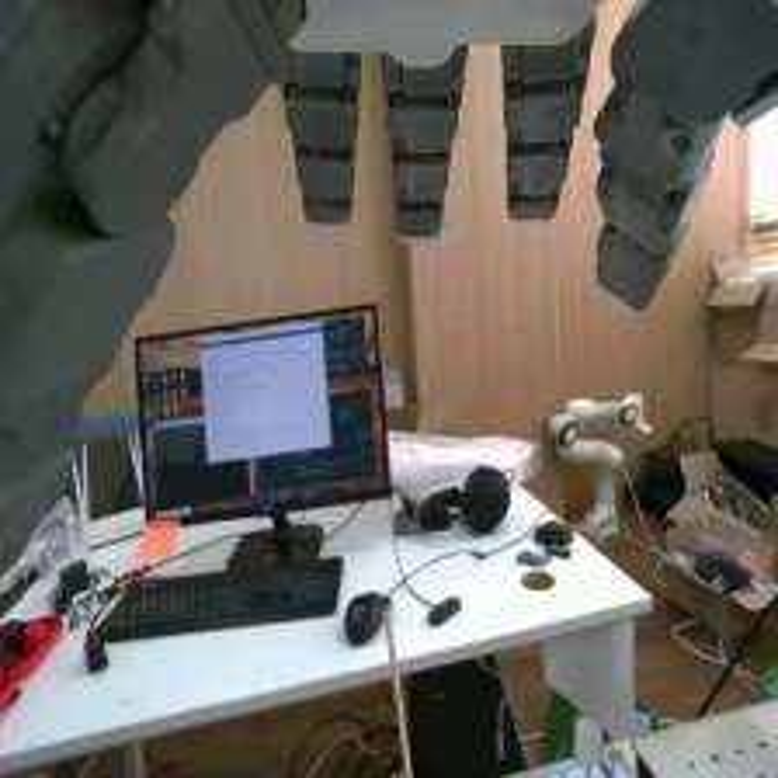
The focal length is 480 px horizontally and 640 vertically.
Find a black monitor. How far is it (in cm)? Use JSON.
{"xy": [272, 418], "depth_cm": 104.0}
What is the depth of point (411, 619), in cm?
79.9
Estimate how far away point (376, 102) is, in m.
2.697
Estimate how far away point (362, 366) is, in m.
1.041
